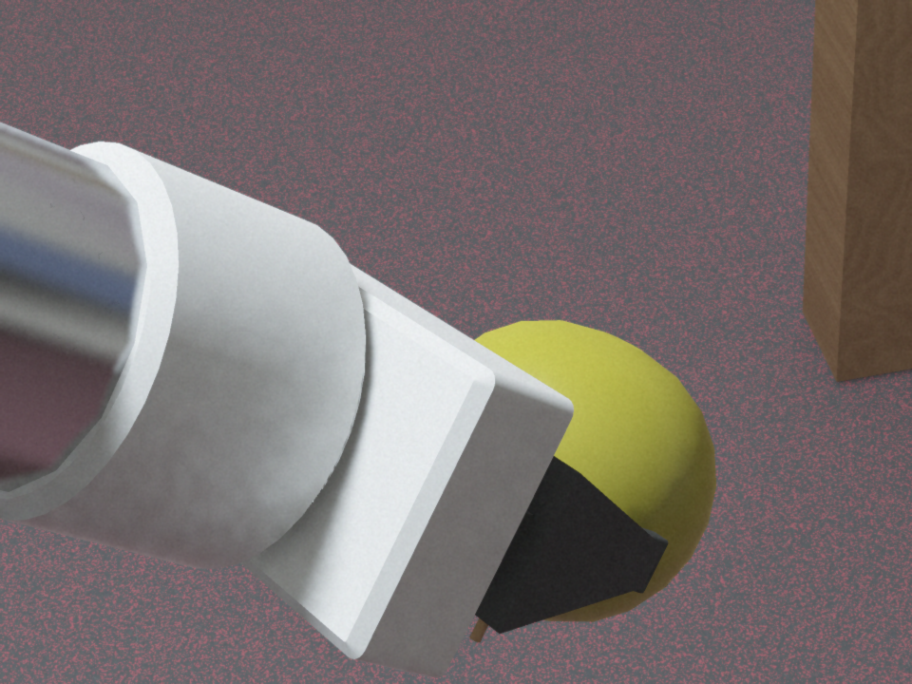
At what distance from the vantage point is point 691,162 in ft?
6.635

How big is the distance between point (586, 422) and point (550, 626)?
3.902 feet

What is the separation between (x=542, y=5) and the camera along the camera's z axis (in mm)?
2257

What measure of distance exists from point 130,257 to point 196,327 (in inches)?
0.59

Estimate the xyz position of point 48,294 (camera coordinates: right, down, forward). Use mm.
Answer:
(-62, -7, 328)

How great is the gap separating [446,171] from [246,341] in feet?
5.576

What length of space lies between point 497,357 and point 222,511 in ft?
0.183

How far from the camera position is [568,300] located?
1879mm

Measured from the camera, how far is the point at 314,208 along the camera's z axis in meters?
2.010

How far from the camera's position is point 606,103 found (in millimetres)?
2109

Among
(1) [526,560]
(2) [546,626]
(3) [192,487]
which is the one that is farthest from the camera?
(2) [546,626]

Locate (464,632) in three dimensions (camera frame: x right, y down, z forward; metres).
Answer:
(0.001, 0.050, 0.368)

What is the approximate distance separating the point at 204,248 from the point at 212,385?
0.022 meters

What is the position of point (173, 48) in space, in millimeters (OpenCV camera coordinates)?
(-296, -307, 2244)

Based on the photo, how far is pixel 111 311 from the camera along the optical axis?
13.22 inches

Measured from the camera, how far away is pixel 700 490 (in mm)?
429

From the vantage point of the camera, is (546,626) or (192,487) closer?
(192,487)

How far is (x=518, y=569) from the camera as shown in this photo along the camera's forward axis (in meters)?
0.375

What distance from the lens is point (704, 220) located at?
1.952 meters

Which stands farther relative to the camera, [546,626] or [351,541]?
[546,626]

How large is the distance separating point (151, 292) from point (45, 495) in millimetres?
38

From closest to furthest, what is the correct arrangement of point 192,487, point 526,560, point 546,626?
point 192,487
point 526,560
point 546,626
